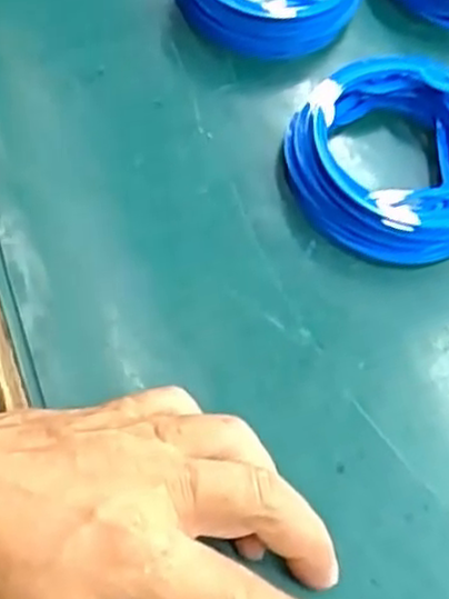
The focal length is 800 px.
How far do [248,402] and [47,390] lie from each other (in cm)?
8.2

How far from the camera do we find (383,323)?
0.36m

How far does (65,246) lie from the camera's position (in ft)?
1.15

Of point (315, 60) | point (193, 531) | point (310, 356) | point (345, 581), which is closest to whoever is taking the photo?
point (193, 531)

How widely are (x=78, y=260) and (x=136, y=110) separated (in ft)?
0.30

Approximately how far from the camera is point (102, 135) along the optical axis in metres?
0.38

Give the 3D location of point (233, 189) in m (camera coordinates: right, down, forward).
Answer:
(0.004, -0.053, 0.382)

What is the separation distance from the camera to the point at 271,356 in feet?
1.12

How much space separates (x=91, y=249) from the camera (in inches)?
13.80

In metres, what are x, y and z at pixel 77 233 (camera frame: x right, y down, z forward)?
(-0.066, -0.030, 0.353)

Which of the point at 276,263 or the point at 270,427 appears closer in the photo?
the point at 270,427

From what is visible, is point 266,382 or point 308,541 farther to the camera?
point 266,382

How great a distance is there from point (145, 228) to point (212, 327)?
0.189ft

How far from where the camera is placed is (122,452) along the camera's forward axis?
0.27 meters

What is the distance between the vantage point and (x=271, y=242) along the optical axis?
1.221ft

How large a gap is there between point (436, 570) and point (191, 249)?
0.16m

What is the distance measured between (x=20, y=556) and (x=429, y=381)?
0.19 metres

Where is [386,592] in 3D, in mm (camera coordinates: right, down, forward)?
(59, 108, 309)

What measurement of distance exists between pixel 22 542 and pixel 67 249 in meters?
0.14

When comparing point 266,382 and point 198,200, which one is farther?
point 198,200

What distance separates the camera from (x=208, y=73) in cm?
41.2

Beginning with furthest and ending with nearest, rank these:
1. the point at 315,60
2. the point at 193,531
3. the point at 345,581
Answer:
the point at 315,60 → the point at 345,581 → the point at 193,531

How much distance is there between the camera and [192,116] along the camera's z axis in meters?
0.40
